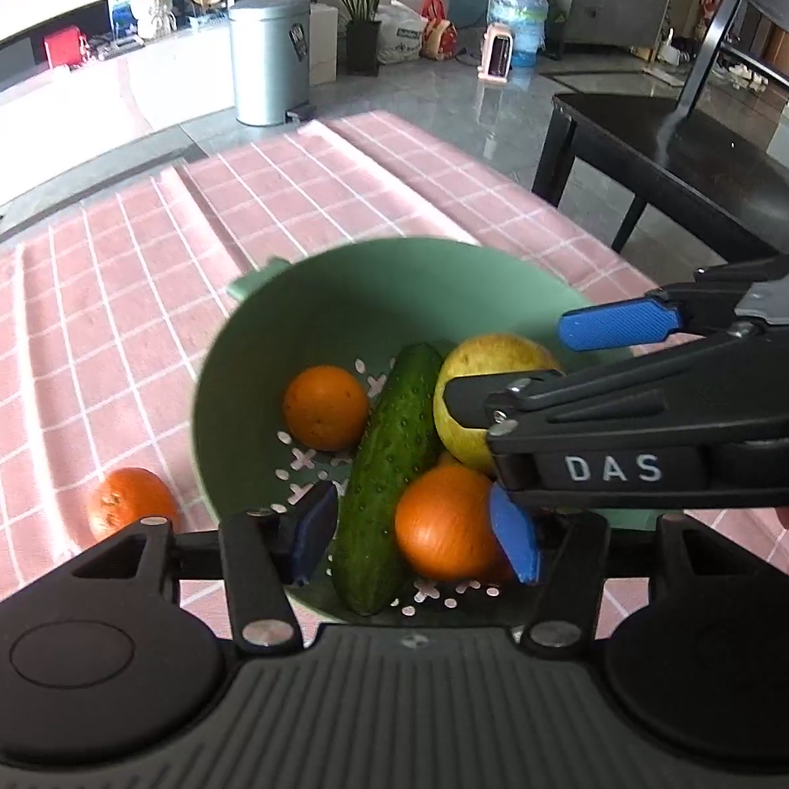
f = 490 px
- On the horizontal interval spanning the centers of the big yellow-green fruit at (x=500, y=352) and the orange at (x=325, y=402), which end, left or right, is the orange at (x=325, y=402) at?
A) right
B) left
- B
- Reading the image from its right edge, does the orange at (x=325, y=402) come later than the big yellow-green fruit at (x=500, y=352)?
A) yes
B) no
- A
